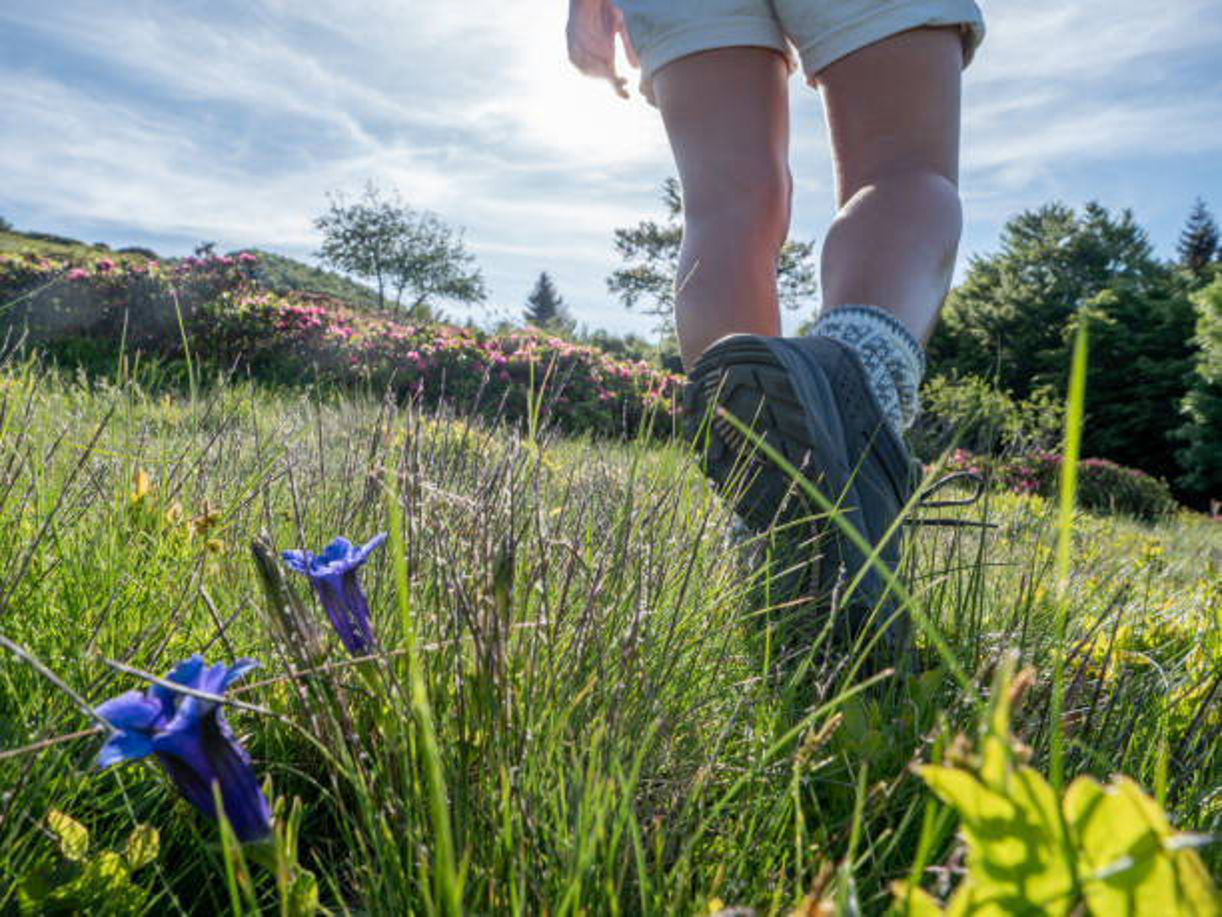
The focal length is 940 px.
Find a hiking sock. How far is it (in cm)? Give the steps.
Position in the image: (881, 356)
Endpoints: (845, 306), (915, 418)
Span in the image = √((915 - 845)² + (418 - 306)²) = 132 px
Physical span ≈ 10.6 cm
Distance = focal length × physical span / span in the image = 940 × 10.6 / 132 = 75.5 cm
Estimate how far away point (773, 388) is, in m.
0.67
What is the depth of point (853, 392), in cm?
70.2
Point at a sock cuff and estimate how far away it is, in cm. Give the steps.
Position in the image: (875, 322)
Endpoints: (825, 312), (923, 350)
Span in the image = √((923 - 825)² + (350 - 312)²) = 105 px
Physical span ≈ 8.5 cm
Distance = focal length × physical span / span in the image = 940 × 8.5 / 105 = 76.1 cm
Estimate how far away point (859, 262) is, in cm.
77.5
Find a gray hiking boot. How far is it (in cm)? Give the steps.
Position in the image: (831, 458)
Endpoints: (743, 334), (899, 666)
Span in the image = √((899 - 743)² + (666 - 334)²) = 367 px
Physical span ≈ 26.5 cm
Distance = focal length × physical span / span in the image = 940 × 26.5 / 367 = 67.9 cm
